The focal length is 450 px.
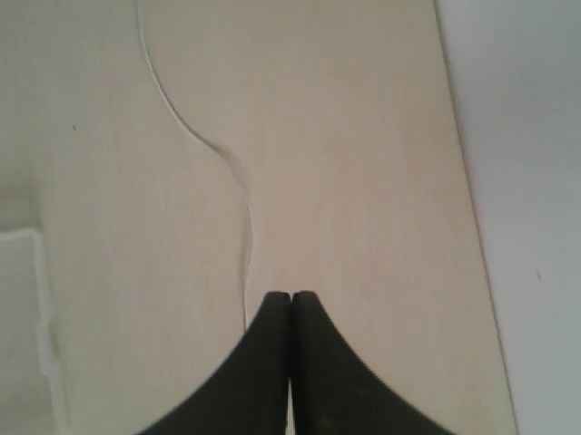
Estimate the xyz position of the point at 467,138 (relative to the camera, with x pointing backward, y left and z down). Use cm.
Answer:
(-32.2, -12.8, -4.5)

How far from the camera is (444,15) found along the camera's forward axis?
31.9 cm

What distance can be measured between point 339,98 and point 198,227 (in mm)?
131

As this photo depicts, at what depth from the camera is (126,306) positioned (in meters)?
0.255

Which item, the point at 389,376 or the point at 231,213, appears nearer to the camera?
the point at 231,213

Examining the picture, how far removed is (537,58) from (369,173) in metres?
0.121

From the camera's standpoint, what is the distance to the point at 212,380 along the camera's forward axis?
0.076 m

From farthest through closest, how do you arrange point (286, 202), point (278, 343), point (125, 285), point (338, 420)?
point (286, 202), point (125, 285), point (278, 343), point (338, 420)

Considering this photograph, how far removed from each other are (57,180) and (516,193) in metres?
0.275

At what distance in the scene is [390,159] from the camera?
324 millimetres

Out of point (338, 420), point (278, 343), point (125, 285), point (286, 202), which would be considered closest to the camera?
point (338, 420)

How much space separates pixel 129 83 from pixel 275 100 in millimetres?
90

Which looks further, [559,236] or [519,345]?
[519,345]

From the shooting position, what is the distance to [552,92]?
0.820ft

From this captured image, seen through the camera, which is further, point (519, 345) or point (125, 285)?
point (519, 345)

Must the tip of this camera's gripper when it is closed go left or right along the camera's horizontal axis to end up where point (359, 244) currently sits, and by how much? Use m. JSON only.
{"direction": "right", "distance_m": 0.048}

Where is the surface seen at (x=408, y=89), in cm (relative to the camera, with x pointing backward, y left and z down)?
(-33.3, -8.8, -8.3)

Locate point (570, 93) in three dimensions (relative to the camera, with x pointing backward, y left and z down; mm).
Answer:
(-240, -150, -57)

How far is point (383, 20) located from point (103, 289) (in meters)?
0.261

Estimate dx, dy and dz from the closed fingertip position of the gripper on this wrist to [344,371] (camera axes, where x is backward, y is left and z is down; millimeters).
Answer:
(41, -8, -4)

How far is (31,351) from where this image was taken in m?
0.236

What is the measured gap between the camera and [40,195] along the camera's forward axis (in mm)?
242

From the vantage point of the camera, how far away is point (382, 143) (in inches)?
12.70

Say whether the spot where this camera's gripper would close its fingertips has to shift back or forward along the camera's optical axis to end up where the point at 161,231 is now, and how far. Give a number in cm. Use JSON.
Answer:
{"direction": "forward", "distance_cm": 14.4}

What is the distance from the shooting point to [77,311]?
0.805ft

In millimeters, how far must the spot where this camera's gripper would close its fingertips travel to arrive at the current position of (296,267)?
174

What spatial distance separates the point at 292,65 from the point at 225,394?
0.849 ft
